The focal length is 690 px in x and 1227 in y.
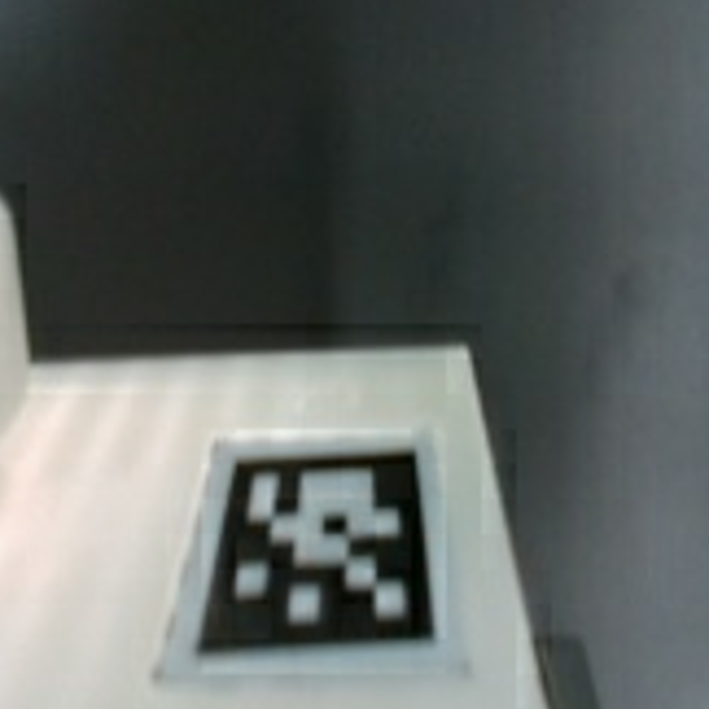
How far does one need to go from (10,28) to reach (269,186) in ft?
0.126

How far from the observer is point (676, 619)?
0.403ft

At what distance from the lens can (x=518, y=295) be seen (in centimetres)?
11.0

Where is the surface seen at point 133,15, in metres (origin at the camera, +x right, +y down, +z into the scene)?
(-0.032, -0.028, 0.101)

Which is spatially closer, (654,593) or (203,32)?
(203,32)

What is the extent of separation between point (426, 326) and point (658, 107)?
4.1 centimetres

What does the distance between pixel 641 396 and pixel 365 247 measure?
48 millimetres

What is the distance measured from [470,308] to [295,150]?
3.1 cm

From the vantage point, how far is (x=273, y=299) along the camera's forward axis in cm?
11.0

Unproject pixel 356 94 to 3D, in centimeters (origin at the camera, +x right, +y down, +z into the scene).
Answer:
(0.0, -2.2, 10.3)

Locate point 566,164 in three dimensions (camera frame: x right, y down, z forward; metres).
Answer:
(0.033, -0.017, 0.106)

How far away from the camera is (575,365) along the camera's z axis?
0.370 ft

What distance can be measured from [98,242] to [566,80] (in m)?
0.073

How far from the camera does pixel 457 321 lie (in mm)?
111

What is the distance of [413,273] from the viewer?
0.358ft

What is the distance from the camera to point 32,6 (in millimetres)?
100

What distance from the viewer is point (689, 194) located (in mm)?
107

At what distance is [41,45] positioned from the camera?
102 millimetres

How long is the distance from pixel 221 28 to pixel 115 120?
18 mm
